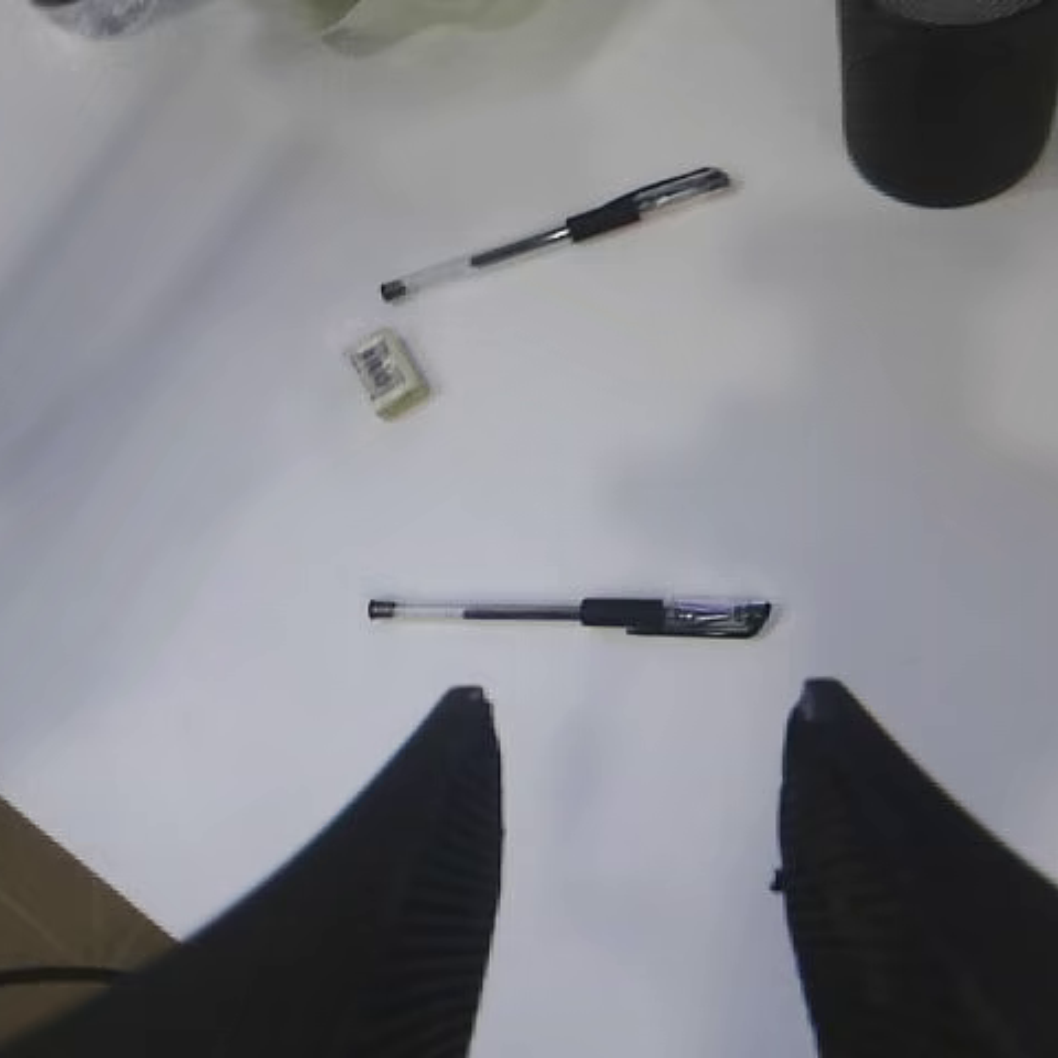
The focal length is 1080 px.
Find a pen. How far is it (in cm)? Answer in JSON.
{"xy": [631, 208], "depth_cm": 44.0}
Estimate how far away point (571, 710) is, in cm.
38.8
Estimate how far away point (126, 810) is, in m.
0.412
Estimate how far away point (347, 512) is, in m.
0.431
